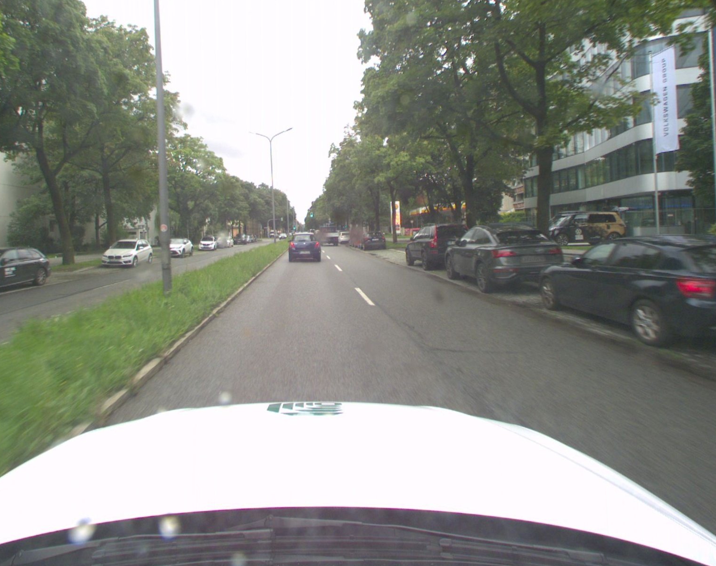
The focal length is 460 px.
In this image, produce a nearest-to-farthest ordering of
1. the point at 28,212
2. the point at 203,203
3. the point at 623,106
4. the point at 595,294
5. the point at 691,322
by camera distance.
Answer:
the point at 691,322 < the point at 595,294 < the point at 623,106 < the point at 28,212 < the point at 203,203

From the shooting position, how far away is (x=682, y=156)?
24652mm

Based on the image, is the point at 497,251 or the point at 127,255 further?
the point at 127,255

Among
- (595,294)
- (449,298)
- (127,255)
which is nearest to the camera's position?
(595,294)

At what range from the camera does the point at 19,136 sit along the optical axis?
15.2 m

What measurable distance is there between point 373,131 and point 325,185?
38.5 m

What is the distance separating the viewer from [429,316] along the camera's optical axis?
8653 mm

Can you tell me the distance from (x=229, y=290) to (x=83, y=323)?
426cm

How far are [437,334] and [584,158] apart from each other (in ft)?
140

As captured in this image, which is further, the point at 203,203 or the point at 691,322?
the point at 203,203

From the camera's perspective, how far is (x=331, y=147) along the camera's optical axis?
157 feet

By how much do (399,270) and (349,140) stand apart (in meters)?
30.0

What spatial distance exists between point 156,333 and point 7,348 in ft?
5.08

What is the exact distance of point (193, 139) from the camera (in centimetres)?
4701

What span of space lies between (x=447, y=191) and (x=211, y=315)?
137ft

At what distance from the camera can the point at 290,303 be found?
32.6 feet

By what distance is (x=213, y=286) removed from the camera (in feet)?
30.7

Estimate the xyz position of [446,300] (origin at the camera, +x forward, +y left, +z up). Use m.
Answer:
(10.63, -1.87, -0.34)

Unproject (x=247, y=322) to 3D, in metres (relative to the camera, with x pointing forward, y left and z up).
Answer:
(7.75, 1.93, -0.65)

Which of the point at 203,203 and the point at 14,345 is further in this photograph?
the point at 203,203

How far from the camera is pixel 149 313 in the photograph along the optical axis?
6.05 meters

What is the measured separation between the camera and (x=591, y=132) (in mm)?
14254

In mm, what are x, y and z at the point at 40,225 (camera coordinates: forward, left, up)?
(38687, 29679, 5114)
